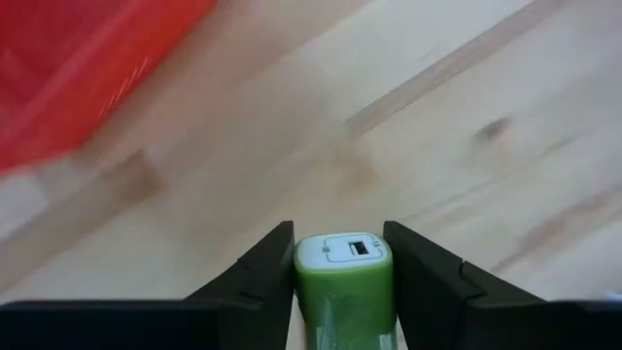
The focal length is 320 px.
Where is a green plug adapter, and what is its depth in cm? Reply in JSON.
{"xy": [342, 261], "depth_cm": 8.5}
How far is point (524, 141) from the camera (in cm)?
17.3
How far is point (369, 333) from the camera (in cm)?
8.6
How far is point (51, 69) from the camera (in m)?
0.15
